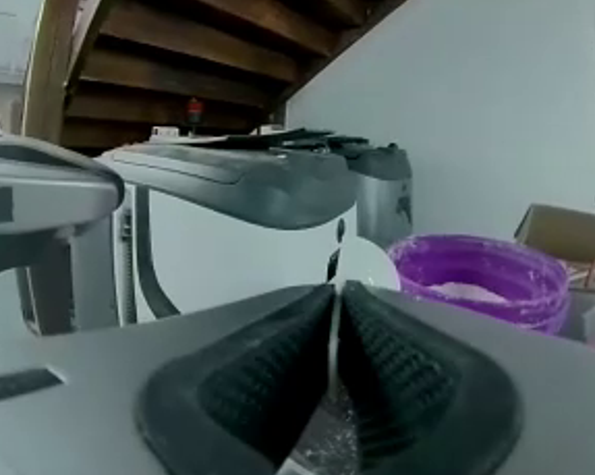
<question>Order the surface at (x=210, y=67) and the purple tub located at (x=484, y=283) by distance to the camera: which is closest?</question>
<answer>The purple tub located at (x=484, y=283)</answer>
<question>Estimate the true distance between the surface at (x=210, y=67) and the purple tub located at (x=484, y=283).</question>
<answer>About 1654 mm</answer>
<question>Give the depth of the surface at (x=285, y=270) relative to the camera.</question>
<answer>About 554 mm</answer>
